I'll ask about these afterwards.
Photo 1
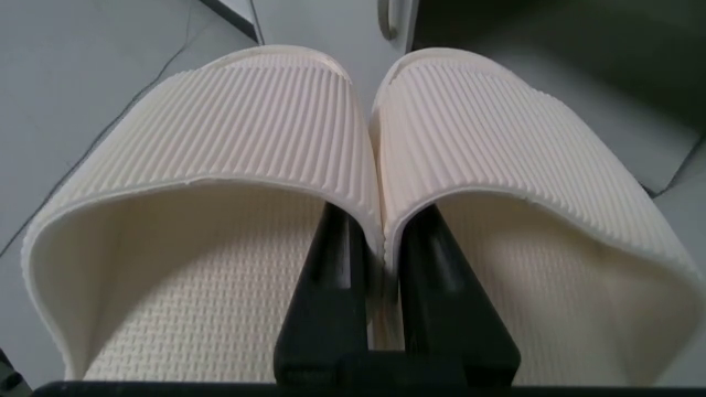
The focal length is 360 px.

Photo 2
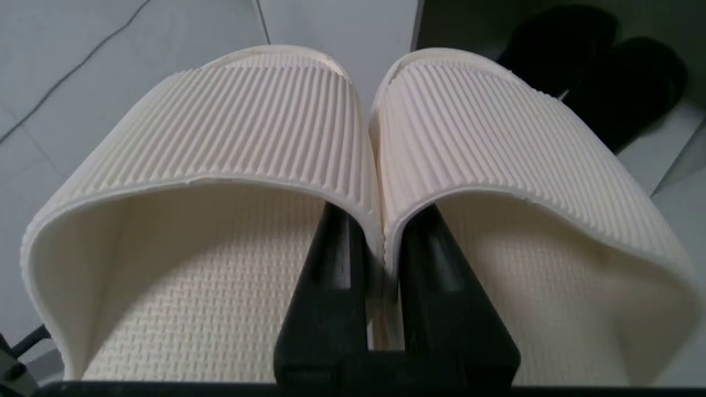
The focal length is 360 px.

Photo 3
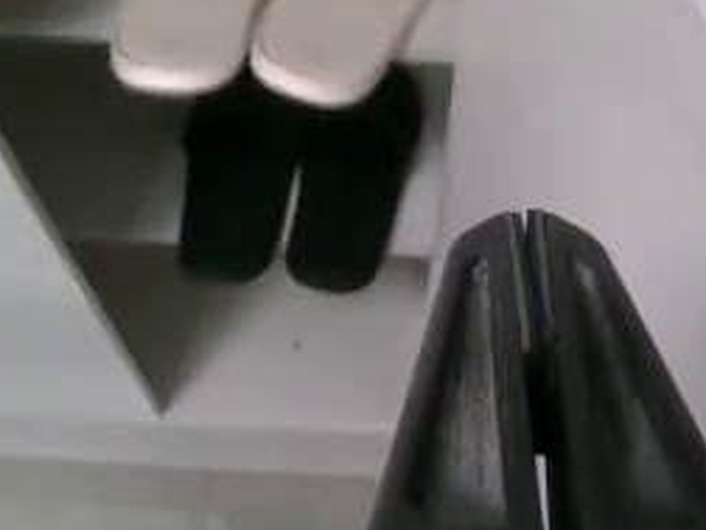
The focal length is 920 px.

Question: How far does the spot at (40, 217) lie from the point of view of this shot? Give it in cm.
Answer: about 63.9 cm

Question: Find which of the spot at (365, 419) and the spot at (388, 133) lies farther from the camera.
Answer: the spot at (365, 419)

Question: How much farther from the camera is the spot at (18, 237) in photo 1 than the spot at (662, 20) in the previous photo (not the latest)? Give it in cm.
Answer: 59.4 cm

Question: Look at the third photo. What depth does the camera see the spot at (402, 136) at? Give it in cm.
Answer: about 76.2 cm

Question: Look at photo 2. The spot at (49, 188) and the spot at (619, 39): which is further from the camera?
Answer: the spot at (49, 188)

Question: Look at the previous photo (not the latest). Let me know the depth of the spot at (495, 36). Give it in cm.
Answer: about 46.5 cm

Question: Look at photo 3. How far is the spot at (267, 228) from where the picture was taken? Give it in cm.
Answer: about 74.9 cm

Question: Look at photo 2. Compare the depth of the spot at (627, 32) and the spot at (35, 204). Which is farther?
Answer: the spot at (35, 204)

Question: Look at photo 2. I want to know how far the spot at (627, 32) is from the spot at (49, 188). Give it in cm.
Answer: about 109.5 cm

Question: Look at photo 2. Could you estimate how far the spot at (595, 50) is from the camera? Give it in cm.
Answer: about 40.1 cm

